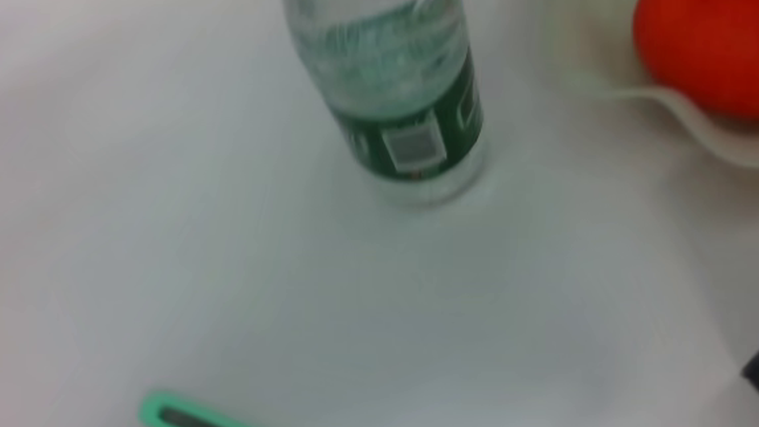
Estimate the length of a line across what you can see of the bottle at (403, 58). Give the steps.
Real size ~ 5.6 cm
Edge pixels: (311, 75), (468, 47)
Apparent size = sqrt((468 - 311)**2 + (75 - 47)**2) = 159 px
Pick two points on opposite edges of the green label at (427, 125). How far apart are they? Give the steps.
Real size ~ 5.3 cm
Edge pixels: (355, 156), (479, 103)
Apparent size = sqrt((479 - 355)**2 + (156 - 103)**2) = 135 px
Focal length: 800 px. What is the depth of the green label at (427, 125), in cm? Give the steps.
Depth = focal length * real size / apparent size = 800 * 5.3 / 135 = 31.4 cm
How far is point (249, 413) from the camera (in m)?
0.335
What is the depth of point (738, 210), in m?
0.326
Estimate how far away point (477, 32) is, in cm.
38.7
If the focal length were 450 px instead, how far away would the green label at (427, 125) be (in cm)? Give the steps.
Depth = focal length * real size / apparent size = 450 * 5.3 / 135 = 17.7 cm
